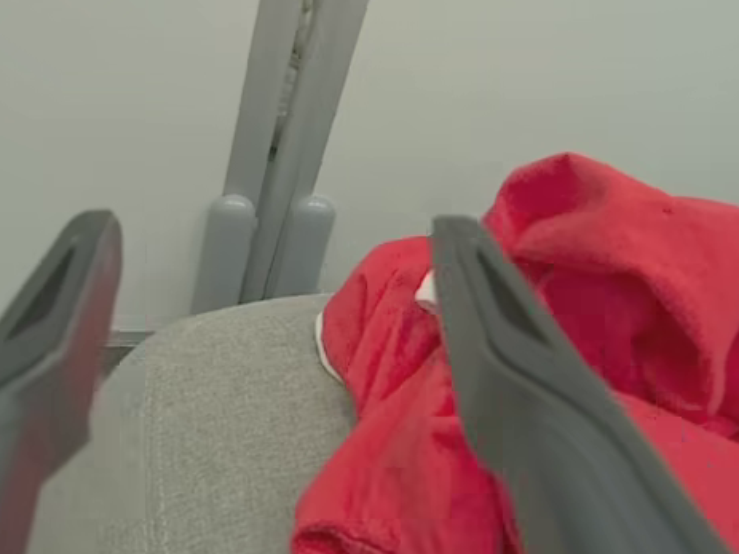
* **the point at 447,447 camera range (metres):** 0.256
* **the point at 106,262 camera distance (metres):** 0.100
* **estimated depth of the point at 497,439 (metres):** 0.091
* **closer: the point at 415,82 or the point at 304,460:** point at 304,460
